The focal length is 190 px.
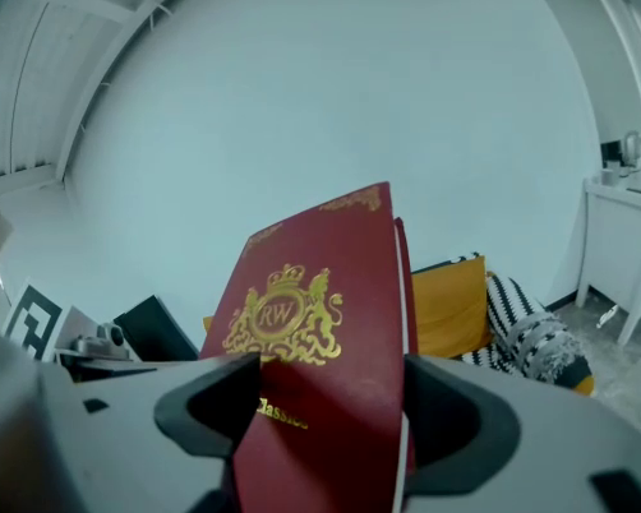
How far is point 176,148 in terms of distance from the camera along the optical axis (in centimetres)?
83.0

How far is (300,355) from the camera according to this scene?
0.288 ft

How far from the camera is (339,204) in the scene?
5.30 inches

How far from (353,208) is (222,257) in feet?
3.55

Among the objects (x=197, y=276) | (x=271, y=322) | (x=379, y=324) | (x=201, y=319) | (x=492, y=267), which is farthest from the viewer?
(x=201, y=319)

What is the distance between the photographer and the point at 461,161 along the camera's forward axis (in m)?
0.62

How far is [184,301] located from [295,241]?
1.59 m

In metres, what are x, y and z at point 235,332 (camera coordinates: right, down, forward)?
(-0.056, 0.050, 0.117)

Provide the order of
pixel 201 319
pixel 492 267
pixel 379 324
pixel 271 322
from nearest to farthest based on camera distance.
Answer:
pixel 379 324, pixel 271 322, pixel 492 267, pixel 201 319

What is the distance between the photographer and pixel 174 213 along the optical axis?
1.00 meters

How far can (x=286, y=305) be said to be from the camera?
0.11 meters

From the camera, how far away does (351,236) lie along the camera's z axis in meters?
0.11

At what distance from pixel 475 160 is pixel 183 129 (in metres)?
1.38

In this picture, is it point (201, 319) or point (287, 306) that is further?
point (201, 319)

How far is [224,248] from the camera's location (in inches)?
39.82

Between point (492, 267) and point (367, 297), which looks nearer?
point (367, 297)

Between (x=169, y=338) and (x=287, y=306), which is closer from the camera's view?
(x=287, y=306)

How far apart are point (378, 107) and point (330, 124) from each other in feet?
0.66

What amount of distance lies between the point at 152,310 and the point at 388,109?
2.10 metres

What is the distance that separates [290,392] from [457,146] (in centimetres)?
91.1

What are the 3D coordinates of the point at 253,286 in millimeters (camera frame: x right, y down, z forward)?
(-47, 21, 130)

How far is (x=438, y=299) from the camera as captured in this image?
64.6 centimetres

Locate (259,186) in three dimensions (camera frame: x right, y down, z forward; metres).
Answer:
(-0.278, -0.318, 0.837)
